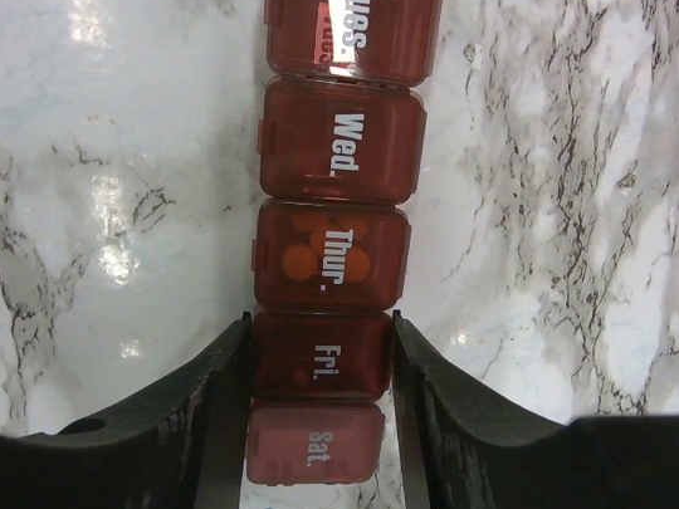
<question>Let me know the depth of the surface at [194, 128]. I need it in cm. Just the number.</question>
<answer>13.7</answer>
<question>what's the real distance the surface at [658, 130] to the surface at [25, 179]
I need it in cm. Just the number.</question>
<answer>19.2</answer>
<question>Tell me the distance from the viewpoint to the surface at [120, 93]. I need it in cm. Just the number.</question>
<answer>13.1</answer>
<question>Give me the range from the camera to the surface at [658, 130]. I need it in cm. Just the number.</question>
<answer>16.0</answer>
